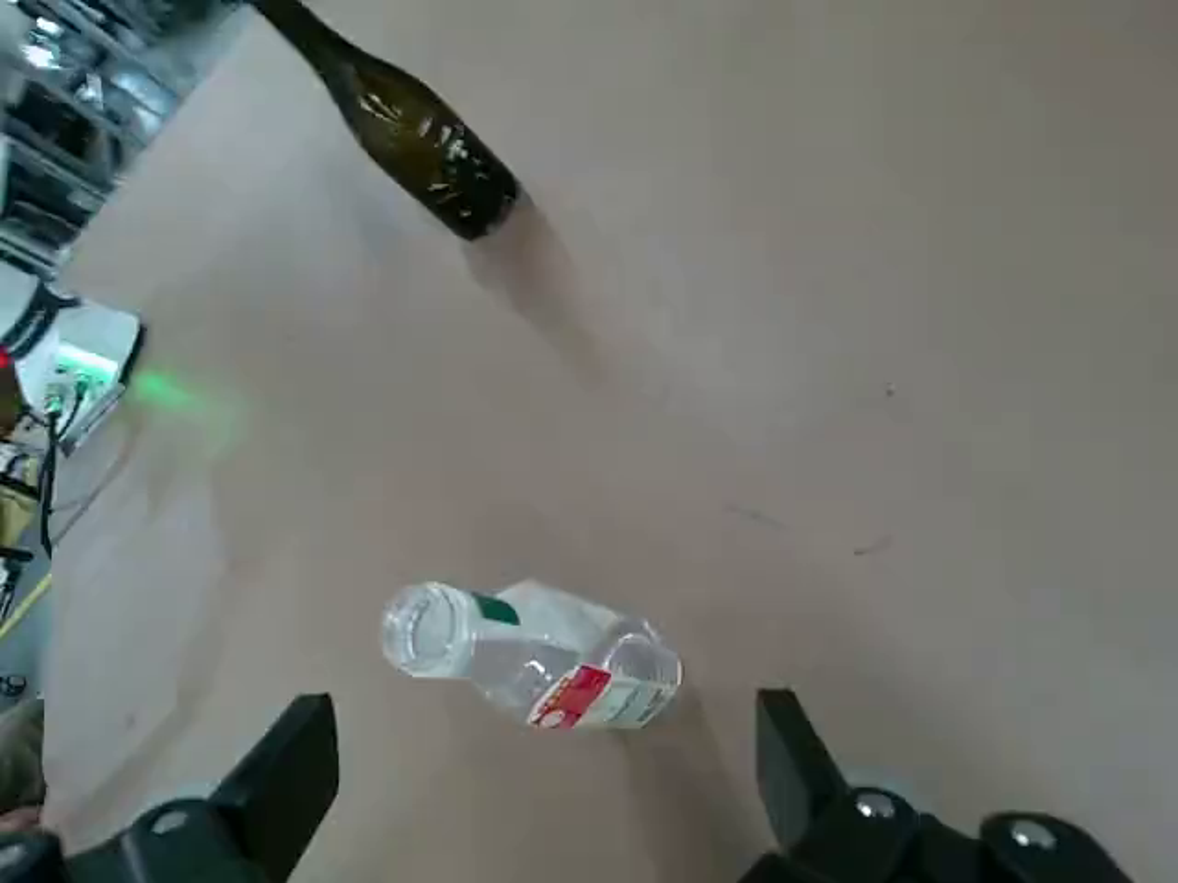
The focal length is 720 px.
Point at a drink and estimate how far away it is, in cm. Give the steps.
Location: (558, 661)
Edges: (509, 713), (553, 588)
Apparent size = sqrt((553 - 509)**2 + (713 - 588)**2) = 133 px
Physical size ~ 6.3 cm
Distance = focal length * physical size / apparent size = 720 * 6.3 / 133 = 34.1 cm
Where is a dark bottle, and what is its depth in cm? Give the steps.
Location: (398, 120)
Edges: (354, 135), (410, 76)
Apparent size = sqrt((410 - 354)**2 + (135 - 76)**2) = 81 px
Physical size ~ 7.2 cm
Distance = focal length * physical size / apparent size = 720 * 7.2 / 81 = 64.0 cm
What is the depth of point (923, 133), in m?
0.49
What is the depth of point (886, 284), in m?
0.46
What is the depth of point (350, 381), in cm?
76.0
